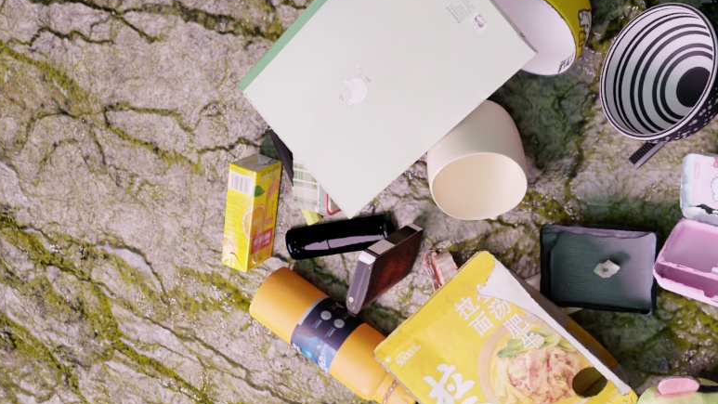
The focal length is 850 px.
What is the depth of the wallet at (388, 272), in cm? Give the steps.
Edge pixels: (347, 294), (422, 235)
True size across the line of sight ~ 10.5 cm
Apparent size = sqrt((422 - 347)**2 + (294 - 235)**2) = 95 px
Depth = focal length * true size / apparent size = 850 * 10.5 / 95 = 93.9 cm
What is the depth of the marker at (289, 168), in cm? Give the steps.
Edge pixels: (271, 130), (309, 224)
True size across the line of sight ~ 12.2 cm
Apparent size = sqrt((309 - 271)**2 + (224 - 130)**2) = 101 px
Depth = focal length * true size / apparent size = 850 * 12.2 / 101 = 102.7 cm
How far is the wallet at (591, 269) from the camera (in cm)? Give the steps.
Edge pixels: (540, 267), (653, 267)
True size across the line of sight ~ 11.3 cm
Apparent size = 653 - 540 = 113 px
Depth = focal length * true size / apparent size = 850 * 11.3 / 113 = 85.0 cm
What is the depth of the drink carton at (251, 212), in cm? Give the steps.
Edge pixels: (257, 153), (246, 271)
True size across the line of sight ~ 14.4 cm
Apparent size = sqrt((257 - 246)**2 + (271 - 153)**2) = 119 px
Depth = focal length * true size / apparent size = 850 * 14.4 / 119 = 102.9 cm
